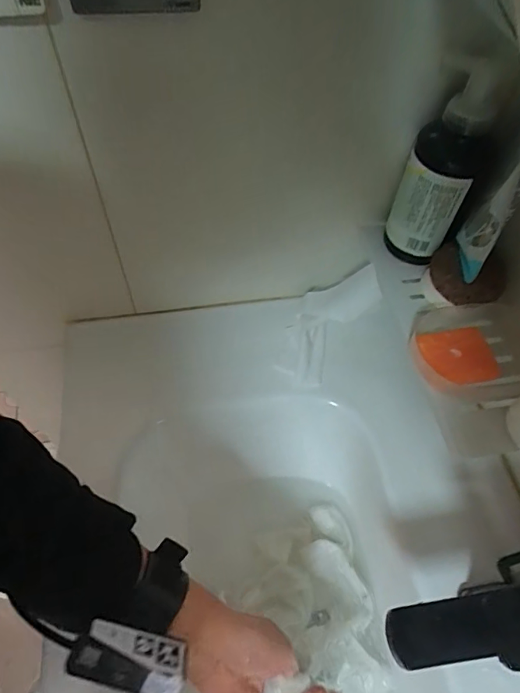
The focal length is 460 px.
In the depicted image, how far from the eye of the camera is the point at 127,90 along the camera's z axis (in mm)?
455

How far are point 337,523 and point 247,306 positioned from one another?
0.295 meters

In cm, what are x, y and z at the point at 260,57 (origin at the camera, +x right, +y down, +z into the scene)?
(0.0, -29.3, 46.4)

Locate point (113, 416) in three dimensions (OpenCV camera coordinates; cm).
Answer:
(-16.6, 7.9, 52.2)

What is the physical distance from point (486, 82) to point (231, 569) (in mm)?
541

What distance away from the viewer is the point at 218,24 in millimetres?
373

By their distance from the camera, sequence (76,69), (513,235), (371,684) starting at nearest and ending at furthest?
1. (76,69)
2. (513,235)
3. (371,684)

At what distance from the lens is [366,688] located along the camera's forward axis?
487 millimetres

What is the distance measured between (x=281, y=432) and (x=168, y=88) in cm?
39.8

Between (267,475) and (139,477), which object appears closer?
(139,477)

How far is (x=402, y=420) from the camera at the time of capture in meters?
0.535

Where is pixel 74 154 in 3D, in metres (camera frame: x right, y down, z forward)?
(-0.155, -0.160, 0.382)

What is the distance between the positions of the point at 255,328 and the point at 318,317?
8.3 centimetres

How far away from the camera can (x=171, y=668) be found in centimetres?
28.3

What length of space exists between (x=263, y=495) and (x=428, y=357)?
27.1 centimetres

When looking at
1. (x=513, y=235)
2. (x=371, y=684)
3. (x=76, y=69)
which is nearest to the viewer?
(x=76, y=69)

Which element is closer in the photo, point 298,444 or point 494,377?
point 494,377

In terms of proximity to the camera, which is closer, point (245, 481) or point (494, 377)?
point (494, 377)

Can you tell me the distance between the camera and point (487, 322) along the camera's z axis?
0.450 metres

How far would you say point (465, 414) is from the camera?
1.317ft

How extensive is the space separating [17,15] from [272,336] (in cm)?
38.4

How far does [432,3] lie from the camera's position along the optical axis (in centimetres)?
33.9

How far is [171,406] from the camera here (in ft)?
1.755
